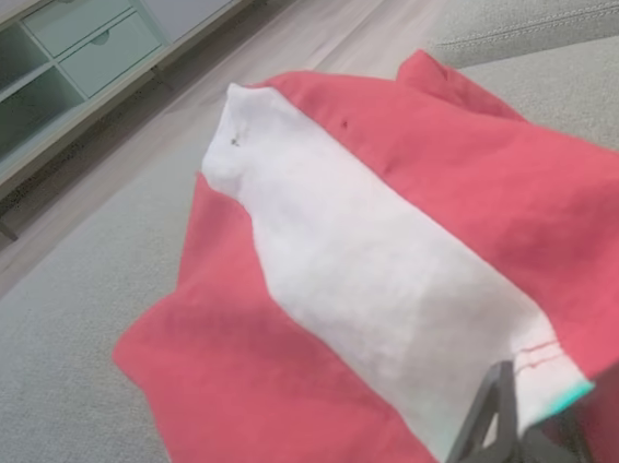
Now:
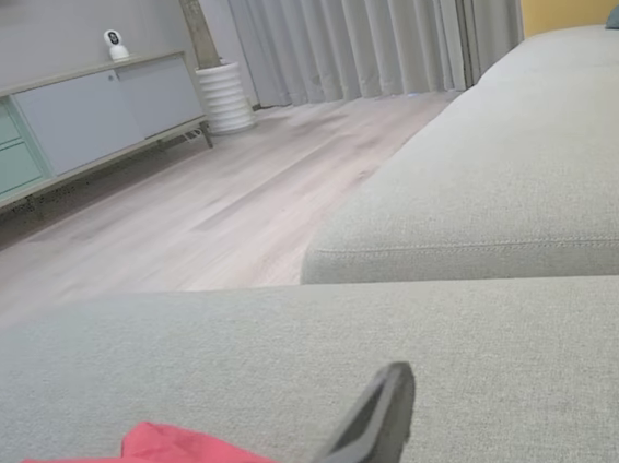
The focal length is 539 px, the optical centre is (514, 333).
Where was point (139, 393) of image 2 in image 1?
hidden
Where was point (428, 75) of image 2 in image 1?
out of view
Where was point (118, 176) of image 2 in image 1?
[229, 36]
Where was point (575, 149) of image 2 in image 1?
out of view
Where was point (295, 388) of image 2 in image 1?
hidden
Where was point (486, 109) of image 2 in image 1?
out of view
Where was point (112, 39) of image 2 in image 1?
out of view
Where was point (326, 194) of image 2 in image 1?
[431, 17]
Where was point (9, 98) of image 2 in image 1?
out of view
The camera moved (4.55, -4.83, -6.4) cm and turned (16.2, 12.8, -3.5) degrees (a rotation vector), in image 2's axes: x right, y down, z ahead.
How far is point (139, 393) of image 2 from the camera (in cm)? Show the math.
Same point in image 1: hidden, so can't triangulate
Estimated depth ≈ 37.3 cm
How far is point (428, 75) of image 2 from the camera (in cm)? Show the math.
Same point in image 1: out of view, so can't triangulate
Estimated depth ≈ 364.7 cm
